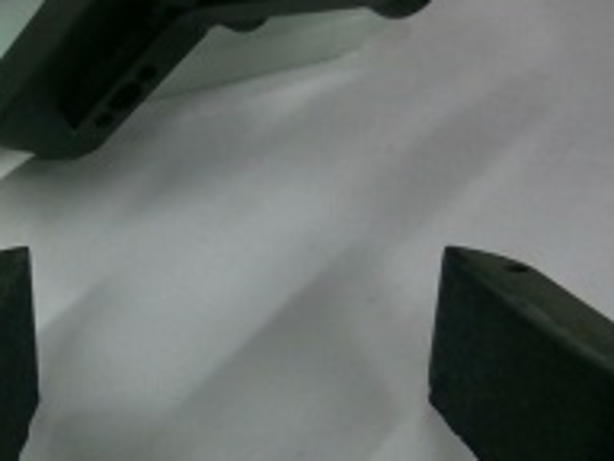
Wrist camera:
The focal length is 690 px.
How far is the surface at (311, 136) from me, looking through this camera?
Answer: 13.7 centimeters
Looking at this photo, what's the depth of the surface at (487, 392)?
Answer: 8.9 centimeters
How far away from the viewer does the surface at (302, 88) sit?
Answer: 14.1 centimeters
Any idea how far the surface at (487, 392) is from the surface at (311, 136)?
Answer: 6.4 centimeters
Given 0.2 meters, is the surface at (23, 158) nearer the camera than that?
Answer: yes
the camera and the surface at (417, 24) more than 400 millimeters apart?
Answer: no
